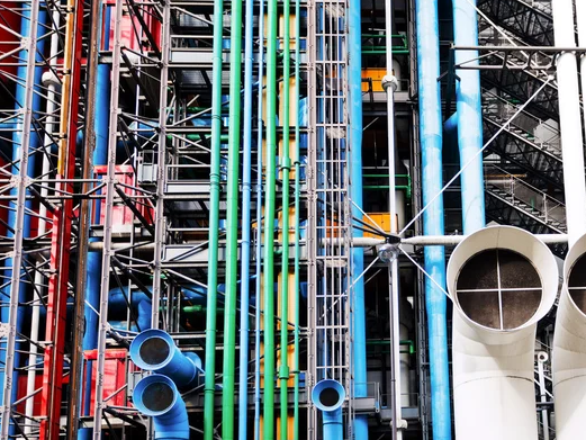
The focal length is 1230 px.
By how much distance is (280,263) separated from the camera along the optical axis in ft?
86.6

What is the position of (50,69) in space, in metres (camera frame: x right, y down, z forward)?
(-5.77, -3.58, 29.25)

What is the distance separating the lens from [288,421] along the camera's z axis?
83.1 ft

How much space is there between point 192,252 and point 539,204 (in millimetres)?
13344

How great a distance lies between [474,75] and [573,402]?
1301 cm

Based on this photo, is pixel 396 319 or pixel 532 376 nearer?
pixel 532 376

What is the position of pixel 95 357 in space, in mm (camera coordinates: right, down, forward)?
(-4691, 3252, 29181)

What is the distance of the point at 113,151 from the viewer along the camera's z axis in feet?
82.1

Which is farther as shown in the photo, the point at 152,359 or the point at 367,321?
the point at 367,321

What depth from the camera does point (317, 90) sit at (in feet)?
102

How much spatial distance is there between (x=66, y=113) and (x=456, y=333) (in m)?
9.93

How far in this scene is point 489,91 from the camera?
3718 centimetres

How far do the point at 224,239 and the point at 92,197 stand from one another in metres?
3.15

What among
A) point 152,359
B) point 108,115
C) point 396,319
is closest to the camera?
point 152,359

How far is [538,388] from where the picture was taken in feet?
109

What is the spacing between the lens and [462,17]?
33.6m

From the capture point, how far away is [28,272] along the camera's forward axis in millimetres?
28158

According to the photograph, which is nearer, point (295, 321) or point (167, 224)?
point (295, 321)

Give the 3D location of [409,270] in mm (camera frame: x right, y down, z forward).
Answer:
(3313, 1434, 34924)

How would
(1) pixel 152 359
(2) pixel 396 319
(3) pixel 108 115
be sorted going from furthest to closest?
(3) pixel 108 115, (2) pixel 396 319, (1) pixel 152 359

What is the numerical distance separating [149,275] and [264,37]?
6.66 meters

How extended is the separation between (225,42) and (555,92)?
1009cm

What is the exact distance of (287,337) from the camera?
2538 cm
